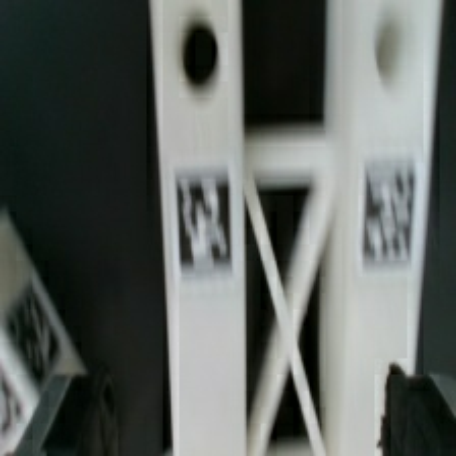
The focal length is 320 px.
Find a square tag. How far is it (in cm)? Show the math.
Pixel: (202, 202)
Endpoints: (180, 226), (229, 224)
Apparent span = sqrt((229 - 180)^2 + (226 - 224)^2) = 49 px
Actual span: about 1.8 cm
Depth = focal length * actual span / apparent span = 320 * 1.8 / 49 = 11.8 cm
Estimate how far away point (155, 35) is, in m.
0.109
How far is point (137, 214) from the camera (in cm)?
14.7
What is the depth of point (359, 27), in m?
0.113
